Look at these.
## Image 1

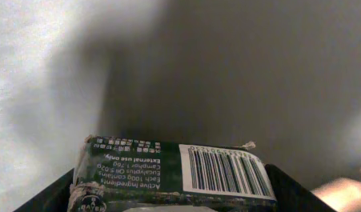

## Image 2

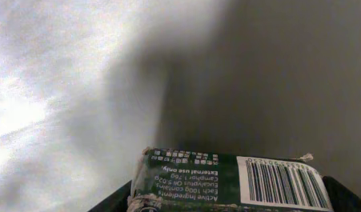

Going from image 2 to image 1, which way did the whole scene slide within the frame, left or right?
left
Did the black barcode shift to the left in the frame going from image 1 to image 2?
no
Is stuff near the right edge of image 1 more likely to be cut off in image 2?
yes
